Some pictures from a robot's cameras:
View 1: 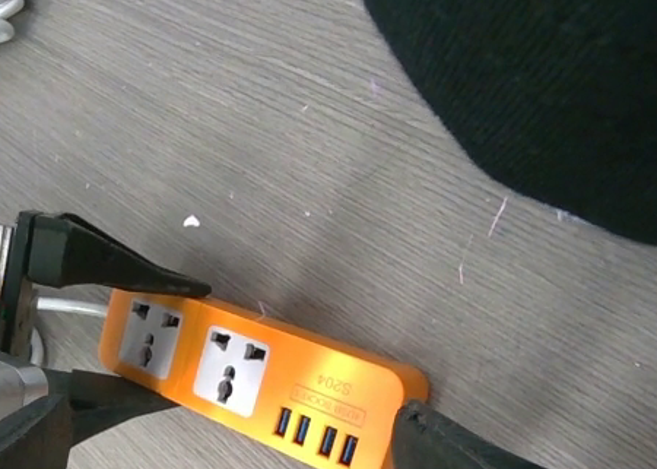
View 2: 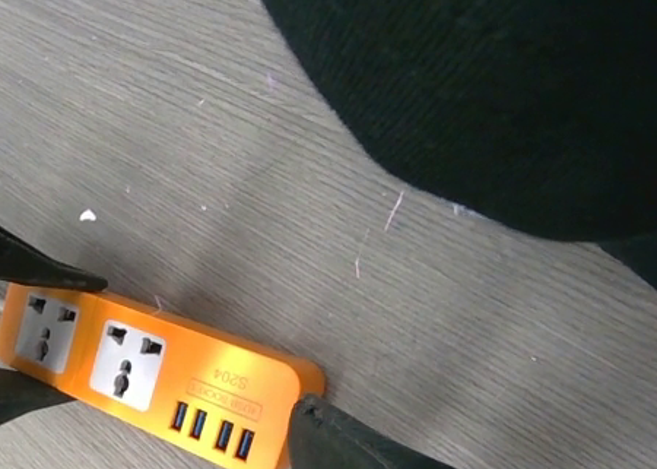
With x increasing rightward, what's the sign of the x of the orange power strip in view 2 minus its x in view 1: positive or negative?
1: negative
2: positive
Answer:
1: negative
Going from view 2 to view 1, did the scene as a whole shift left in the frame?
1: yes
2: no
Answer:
2: no
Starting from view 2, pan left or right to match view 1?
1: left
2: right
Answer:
1: left
